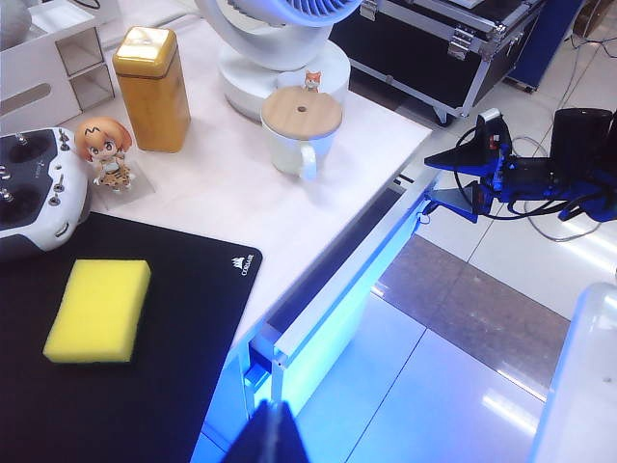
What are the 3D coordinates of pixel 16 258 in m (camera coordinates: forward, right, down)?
(0.461, -0.314, 0.028)

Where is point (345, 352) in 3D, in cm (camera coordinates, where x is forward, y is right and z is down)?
(123.1, 8.2, 33.7)

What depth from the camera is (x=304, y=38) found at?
2.150ft

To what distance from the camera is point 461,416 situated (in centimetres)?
114.6

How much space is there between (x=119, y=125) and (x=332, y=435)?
0.90 m

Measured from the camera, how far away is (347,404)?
1.14 metres

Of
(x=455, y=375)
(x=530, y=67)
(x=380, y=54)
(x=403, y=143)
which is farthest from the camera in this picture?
(x=530, y=67)

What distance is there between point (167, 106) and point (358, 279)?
12.62 inches

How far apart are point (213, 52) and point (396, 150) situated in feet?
1.23

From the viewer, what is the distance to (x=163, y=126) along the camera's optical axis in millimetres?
570

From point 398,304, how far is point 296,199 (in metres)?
0.86

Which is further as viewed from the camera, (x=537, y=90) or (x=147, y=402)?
(x=537, y=90)

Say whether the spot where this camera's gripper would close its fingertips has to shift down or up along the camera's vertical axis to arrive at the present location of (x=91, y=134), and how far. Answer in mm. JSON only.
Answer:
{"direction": "up", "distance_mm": 145}

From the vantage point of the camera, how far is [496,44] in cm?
155.9

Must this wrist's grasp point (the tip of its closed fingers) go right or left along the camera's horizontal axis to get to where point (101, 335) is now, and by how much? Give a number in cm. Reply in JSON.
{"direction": "left", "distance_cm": 18.4}

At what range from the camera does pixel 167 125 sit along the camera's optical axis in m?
0.57

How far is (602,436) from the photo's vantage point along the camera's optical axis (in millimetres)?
412

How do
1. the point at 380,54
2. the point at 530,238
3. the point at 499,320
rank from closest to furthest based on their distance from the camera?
the point at 499,320
the point at 530,238
the point at 380,54

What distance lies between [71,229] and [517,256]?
1409 millimetres

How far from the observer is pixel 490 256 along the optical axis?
1497 millimetres

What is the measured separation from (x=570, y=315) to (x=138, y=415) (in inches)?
54.08

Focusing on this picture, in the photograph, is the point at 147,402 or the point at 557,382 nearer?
the point at 147,402

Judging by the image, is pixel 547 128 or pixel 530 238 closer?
pixel 530 238

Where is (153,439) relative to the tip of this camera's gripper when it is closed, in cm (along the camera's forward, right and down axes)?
(28.3, -13.0, 13.9)

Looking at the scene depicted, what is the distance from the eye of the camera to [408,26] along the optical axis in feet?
5.63

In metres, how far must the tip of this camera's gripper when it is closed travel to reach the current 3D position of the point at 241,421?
0.77

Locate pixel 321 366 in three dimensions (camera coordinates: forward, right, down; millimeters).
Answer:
(1022, 11, 311)
